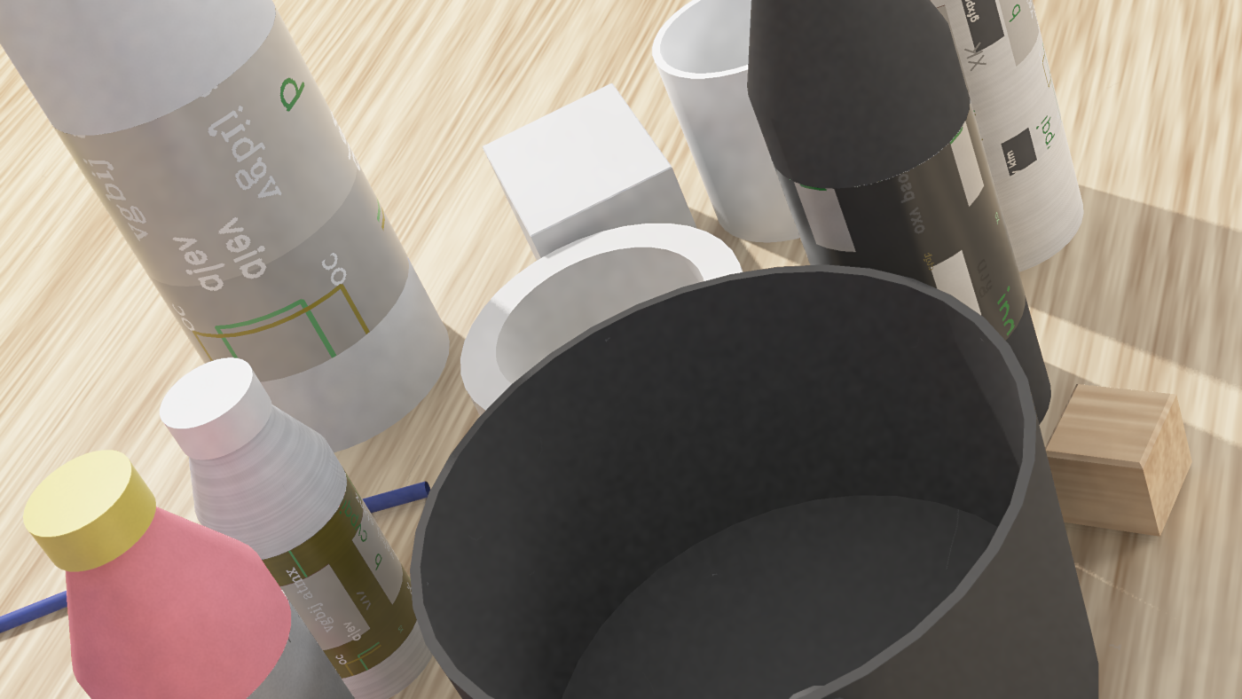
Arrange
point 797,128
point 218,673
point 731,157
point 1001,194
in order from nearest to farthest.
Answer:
1. point 218,673
2. point 797,128
3. point 1001,194
4. point 731,157

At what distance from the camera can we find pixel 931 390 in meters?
0.554

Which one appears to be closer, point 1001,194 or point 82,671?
point 82,671

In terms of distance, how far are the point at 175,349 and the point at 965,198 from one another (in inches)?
15.83

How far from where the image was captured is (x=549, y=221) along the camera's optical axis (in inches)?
27.16

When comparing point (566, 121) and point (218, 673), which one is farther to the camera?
point (566, 121)

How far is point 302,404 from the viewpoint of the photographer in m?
0.711

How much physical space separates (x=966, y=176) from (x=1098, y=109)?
19.7 cm

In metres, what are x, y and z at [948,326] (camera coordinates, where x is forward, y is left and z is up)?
(0.524, -0.090, 0.006)

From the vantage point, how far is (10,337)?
0.880 metres

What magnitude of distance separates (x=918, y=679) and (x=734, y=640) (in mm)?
143

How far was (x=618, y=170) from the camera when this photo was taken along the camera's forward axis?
69.9 cm

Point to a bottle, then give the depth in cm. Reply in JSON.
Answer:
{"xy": [167, 597], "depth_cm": 48.3}

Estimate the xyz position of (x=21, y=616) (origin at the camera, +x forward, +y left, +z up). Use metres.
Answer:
(0.709, 0.223, -0.099)

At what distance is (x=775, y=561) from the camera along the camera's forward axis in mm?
596

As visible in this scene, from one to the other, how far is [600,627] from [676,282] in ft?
0.449

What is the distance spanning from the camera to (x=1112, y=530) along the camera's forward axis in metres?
0.563

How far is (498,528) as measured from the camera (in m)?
0.557
